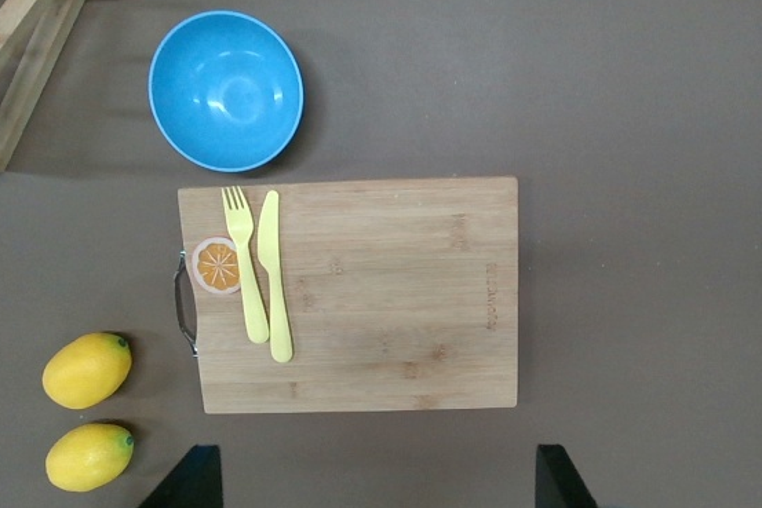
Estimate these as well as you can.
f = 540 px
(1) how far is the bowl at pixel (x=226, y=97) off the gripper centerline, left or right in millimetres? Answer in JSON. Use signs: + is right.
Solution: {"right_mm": -164}
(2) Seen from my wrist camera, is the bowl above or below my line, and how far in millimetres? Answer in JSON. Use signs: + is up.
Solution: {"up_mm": 179}
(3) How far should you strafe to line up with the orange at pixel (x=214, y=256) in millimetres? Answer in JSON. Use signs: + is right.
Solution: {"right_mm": -187}
